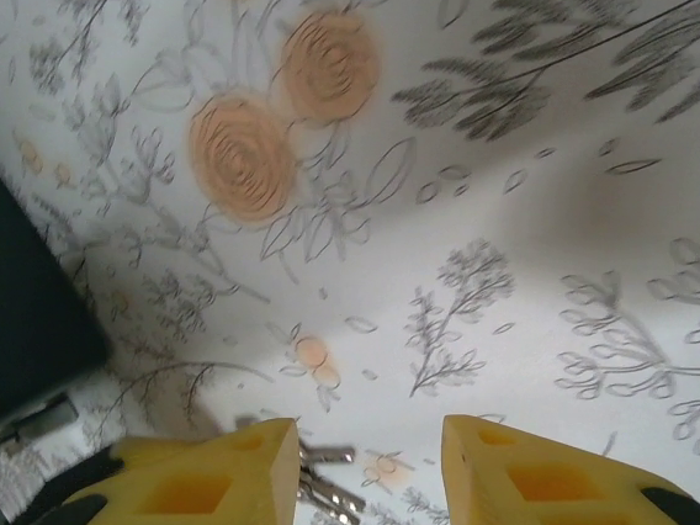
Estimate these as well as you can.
[request] depth of the point at (x=489, y=187)
A) 11.2 centimeters
B) 22.3 centimeters
[reply] A)
[request] how far between the point at (x=51, y=318) and the point at (x=592, y=298)
A) 20.4 centimeters
B) 30.9 centimeters
[reply] A)
[request] Range to the point at (x=592, y=298)?
A) 23.3 centimeters
B) 103.1 centimeters
C) 49.0 centimeters
D) 11.0 centimeters
[reply] D)
